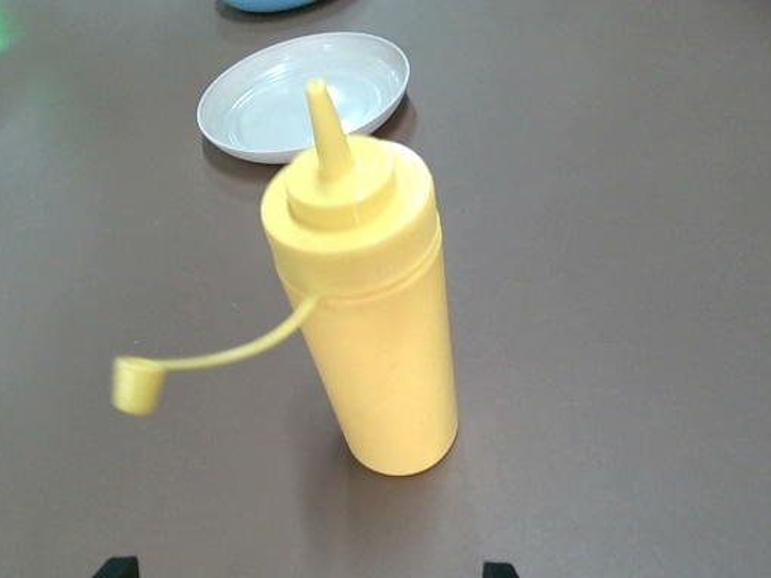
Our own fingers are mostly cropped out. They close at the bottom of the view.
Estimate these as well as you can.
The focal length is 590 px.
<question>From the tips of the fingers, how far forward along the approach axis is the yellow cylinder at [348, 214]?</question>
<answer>3.1 centimeters in the pointing direction.</answer>
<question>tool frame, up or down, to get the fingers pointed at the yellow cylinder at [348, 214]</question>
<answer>It's up.</answer>
